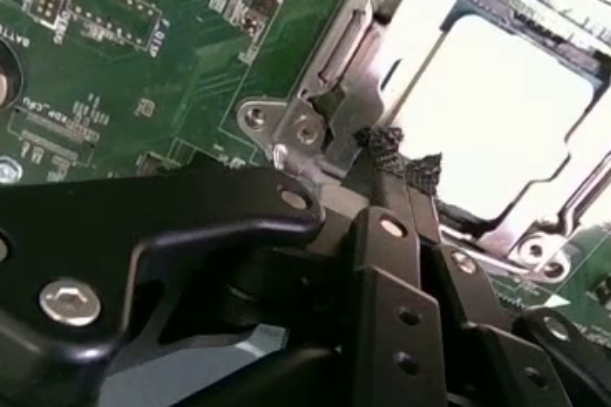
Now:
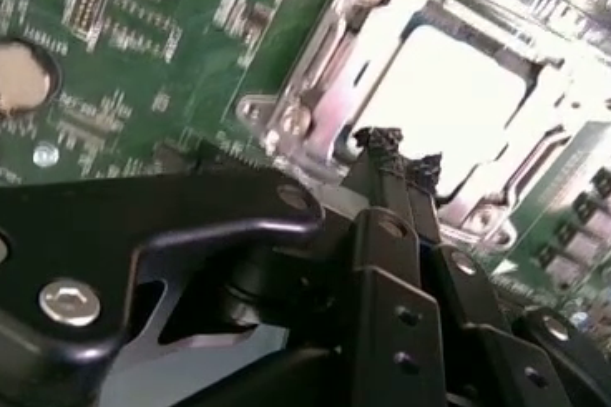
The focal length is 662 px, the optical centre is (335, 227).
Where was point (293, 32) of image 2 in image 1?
[307, 21]
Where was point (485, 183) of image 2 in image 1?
[538, 205]
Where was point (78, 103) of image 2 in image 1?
[45, 108]
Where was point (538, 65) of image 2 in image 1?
[610, 62]
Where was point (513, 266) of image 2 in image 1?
[565, 301]
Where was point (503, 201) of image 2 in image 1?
[559, 227]
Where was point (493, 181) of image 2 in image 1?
[549, 203]
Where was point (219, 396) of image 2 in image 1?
on the gripper
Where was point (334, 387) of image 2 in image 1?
on the gripper
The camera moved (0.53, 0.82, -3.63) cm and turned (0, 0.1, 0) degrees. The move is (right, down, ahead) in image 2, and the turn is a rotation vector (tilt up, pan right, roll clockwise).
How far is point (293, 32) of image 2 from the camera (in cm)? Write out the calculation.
Match in image 1: (307, 21)
Lens distortion: small
With the camera's turn undone = (307, 21) rotated by (0, -0.1, 0) degrees = (306, 21)
Disparity in x = 306 - 293 = 13 px
Pixels from centre = 306 - 335 = -29 px
Depth = (focal length * move right - pixels from centre * move ahead) / disparity = (662 * 0.53 - (-29) * (-3.63)) / 13 = (350.86 - 105.27) / 13 = 245.59 / 13 = 18.9 cm
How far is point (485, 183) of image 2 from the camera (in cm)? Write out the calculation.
Match in image 1: (538, 205)
Lens distortion: small
With the camera's turn undone = (538, 205) rotated by (0, -0.1, 0) degrees = (537, 205)
Disparity in x = 537 - 485 = 52 px
Pixels from centre = 537 - 335 = 202 px
Depth = (focal length * move right - pixels from centre * move ahead) / disparity = (662 * 0.53 - 202 * (-3.63)) / 52 = (350.86 - (-733.26)) / 52 = 1084.12 / 52 = 20.8 cm
